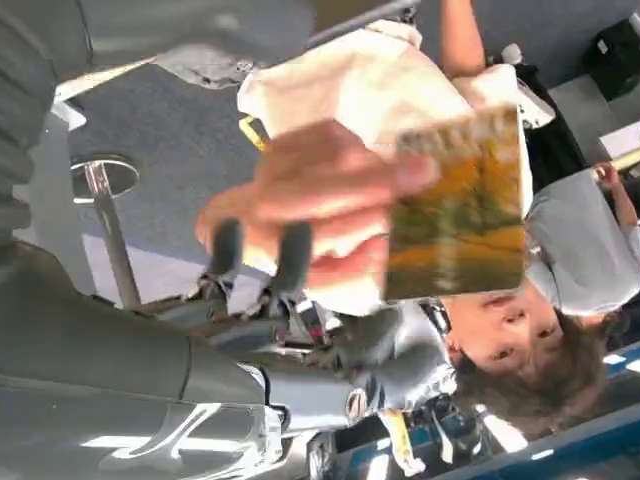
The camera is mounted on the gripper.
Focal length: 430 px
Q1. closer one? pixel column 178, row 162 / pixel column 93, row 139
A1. pixel column 93, row 139

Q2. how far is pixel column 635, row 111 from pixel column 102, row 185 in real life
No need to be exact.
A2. approx. 2.8 meters

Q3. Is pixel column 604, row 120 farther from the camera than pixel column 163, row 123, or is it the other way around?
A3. pixel column 604, row 120

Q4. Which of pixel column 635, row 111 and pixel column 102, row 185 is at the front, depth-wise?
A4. pixel column 102, row 185

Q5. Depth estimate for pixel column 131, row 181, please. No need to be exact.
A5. approx. 2.1 meters

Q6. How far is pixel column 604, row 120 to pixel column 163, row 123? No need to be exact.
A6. approx. 2.3 meters

